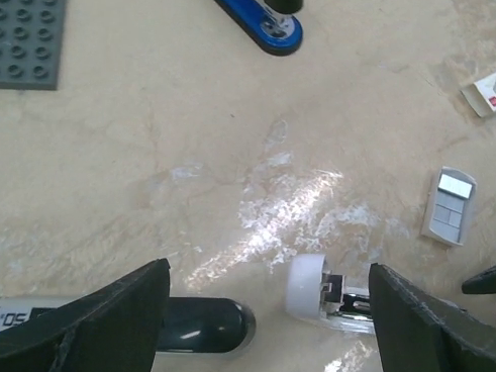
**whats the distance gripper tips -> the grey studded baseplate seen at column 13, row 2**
Approximately 30.2 cm

